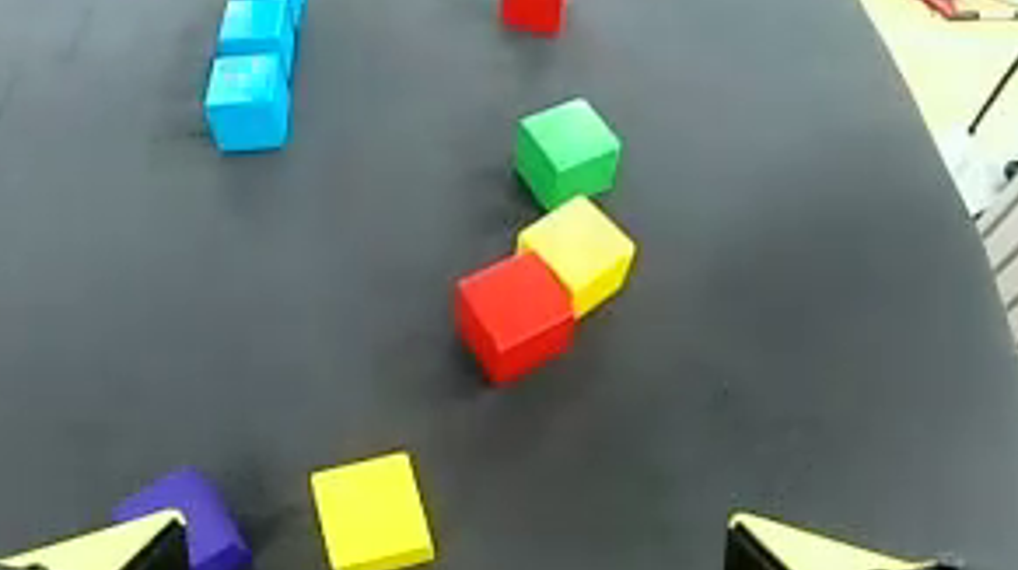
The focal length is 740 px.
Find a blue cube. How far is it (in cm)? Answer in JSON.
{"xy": [246, 103], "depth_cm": 29.4}
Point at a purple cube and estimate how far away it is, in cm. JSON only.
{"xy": [215, 540], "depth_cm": 20.3}
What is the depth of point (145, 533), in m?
0.098
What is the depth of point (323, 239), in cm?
29.3
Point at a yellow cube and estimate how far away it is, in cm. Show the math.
Pixel: (369, 501)
Edges: (324, 528), (420, 506)
Size in pixels = √((420 − 324)² + (528 − 506)²) = 98 px
Physical size ≈ 2.9 cm
Distance from the camera = focal length × physical size ÷ size in pixels = 740 × 2.9 ÷ 98 = 21.9 cm
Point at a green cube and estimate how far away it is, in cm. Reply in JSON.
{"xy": [564, 145], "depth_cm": 28.2}
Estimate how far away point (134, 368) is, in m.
0.262
